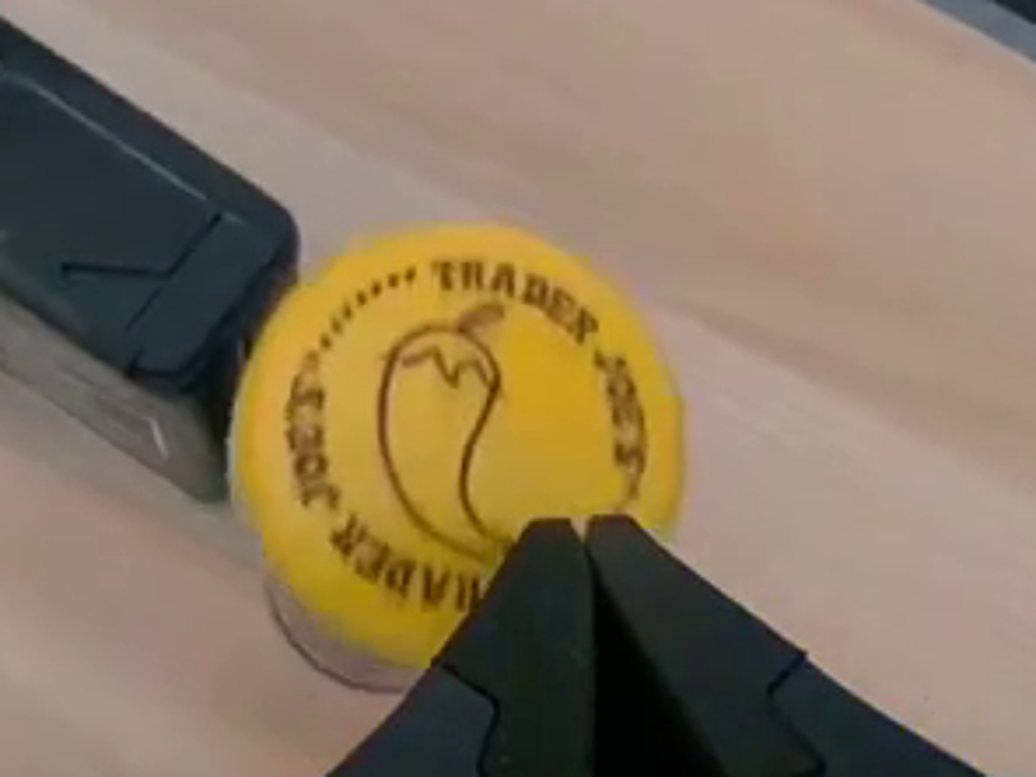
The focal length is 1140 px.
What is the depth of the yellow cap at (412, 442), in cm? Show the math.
Actual size ≈ 4.7 cm
Edge pixels: (257, 530), (636, 318)
Size in the image = √((636 - 257)² + (530 - 318)²) = 434 px
Distance = focal length × actual size / size in the image = 1140 × 4.7 / 434 = 12.3 cm
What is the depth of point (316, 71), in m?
0.251
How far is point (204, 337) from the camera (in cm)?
14.7
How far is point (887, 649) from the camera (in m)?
0.232
